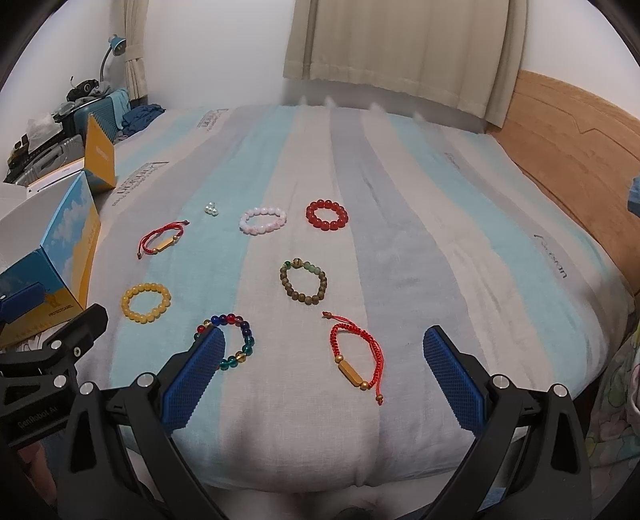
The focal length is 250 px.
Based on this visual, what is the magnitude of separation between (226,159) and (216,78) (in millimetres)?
822

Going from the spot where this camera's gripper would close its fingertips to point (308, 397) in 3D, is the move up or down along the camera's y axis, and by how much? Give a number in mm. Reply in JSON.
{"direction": "down", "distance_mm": 87}

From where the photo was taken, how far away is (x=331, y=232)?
37.2cm

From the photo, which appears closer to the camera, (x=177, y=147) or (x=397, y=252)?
(x=397, y=252)

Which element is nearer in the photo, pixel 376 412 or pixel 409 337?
pixel 376 412

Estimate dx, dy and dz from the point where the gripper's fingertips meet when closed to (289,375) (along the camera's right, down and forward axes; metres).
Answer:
(-0.036, 0.070, 0.081)

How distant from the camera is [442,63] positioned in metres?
0.819

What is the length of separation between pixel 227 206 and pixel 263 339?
0.260m

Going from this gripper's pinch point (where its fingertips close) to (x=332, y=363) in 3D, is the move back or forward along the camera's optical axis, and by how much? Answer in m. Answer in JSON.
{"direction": "forward", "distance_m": 0.095}

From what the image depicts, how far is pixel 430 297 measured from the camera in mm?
297

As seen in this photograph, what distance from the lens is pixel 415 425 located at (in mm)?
182

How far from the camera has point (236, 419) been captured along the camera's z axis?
17.2 cm

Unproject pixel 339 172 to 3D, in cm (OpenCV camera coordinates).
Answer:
(3.0, -20.8, 55.4)

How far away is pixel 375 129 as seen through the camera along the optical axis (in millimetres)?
901

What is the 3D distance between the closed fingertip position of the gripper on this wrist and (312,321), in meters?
0.131

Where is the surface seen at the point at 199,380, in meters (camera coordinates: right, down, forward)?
(-0.050, 0.047, 0.079)

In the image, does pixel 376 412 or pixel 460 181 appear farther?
pixel 460 181

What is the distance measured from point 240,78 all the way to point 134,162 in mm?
743

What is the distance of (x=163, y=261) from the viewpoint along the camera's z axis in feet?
0.937

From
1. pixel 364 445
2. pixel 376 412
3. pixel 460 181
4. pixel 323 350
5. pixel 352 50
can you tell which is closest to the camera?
pixel 364 445

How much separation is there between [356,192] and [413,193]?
0.473ft

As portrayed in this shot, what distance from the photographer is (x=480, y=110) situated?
97.8cm

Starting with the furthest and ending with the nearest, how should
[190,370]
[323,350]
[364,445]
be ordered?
[323,350], [364,445], [190,370]

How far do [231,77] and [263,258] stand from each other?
3.907ft

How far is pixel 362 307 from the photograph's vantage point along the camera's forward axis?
277mm

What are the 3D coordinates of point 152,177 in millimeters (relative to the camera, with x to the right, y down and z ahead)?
(-431, -205, 472)

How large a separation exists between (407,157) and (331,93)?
672mm
